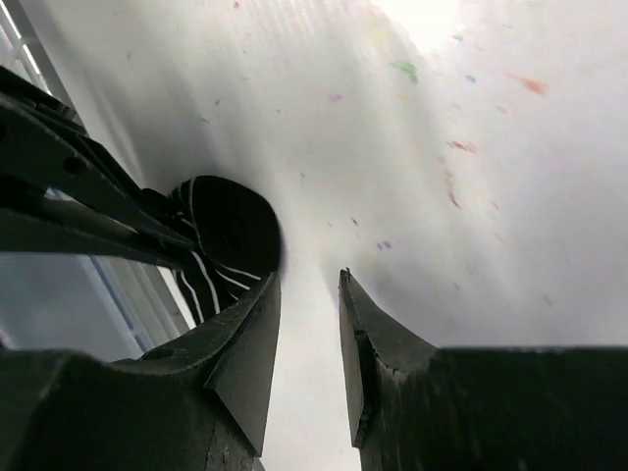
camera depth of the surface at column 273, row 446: 285mm
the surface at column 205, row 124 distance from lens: 192mm
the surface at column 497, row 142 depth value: 125mm
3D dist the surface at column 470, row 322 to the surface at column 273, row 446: 203mm
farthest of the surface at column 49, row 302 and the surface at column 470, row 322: the surface at column 49, row 302
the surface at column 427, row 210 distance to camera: 147mm
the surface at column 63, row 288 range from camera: 394mm
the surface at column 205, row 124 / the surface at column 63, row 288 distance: 311mm
